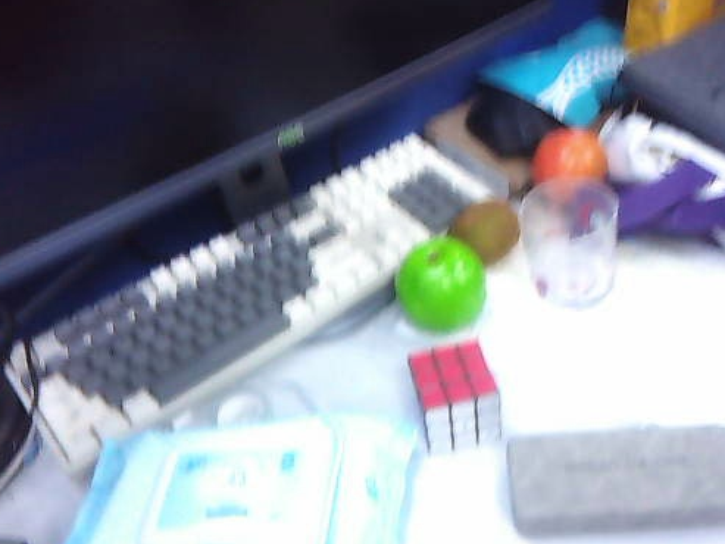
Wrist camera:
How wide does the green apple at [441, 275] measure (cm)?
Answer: approx. 7.7 cm
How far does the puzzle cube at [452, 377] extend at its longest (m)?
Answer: approx. 0.078 m
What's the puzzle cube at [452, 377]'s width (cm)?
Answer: approx. 5.5 cm
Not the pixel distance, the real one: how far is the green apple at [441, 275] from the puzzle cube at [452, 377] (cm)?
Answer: approx. 10.0 cm
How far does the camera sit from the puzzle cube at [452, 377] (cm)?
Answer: approx. 48.6 cm
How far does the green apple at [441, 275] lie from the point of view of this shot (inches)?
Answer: approx. 21.6 in
